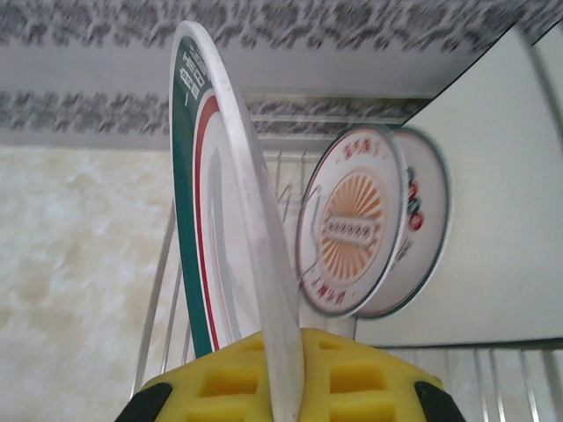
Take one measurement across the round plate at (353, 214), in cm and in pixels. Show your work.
Real size ≈ 17.0 cm
Opposite edges: (327, 314), (376, 127)
Size in the image = sqrt((376 - 327)^2 + (314 - 127)^2) = 193 px
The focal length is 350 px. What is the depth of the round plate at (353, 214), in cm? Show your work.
Depth = focal length * real size / size in the image = 350 * 17.0 / 193 = 30.8 cm
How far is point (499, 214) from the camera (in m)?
0.231
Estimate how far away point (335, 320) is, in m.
0.378
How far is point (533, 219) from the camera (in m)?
0.209
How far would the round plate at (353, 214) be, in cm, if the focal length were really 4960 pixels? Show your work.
Depth = focal length * real size / size in the image = 4960 * 17.0 / 193 = 436.9 cm
